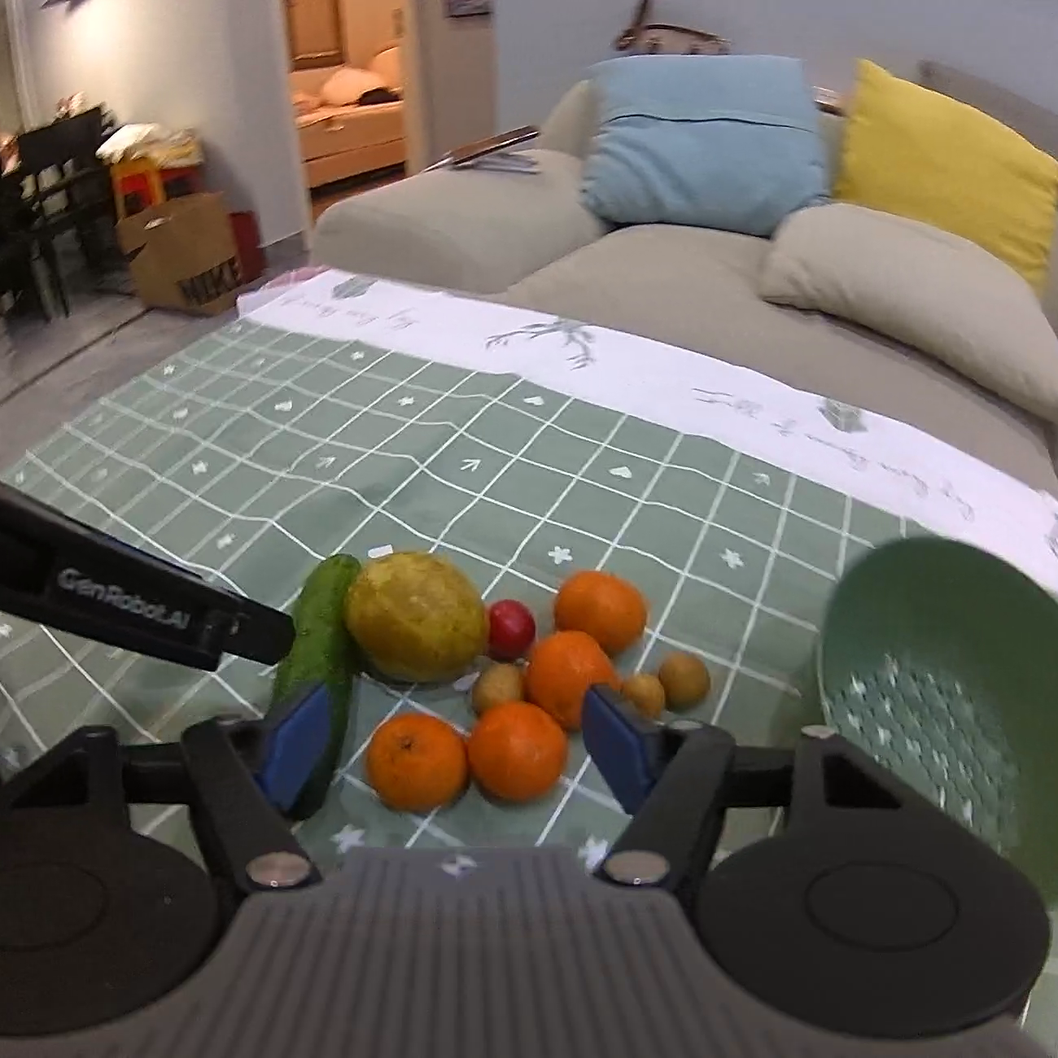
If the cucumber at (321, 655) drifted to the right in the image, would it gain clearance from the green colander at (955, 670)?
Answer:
no
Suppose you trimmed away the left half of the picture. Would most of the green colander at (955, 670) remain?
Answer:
yes
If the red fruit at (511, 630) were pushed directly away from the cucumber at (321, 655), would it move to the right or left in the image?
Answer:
right
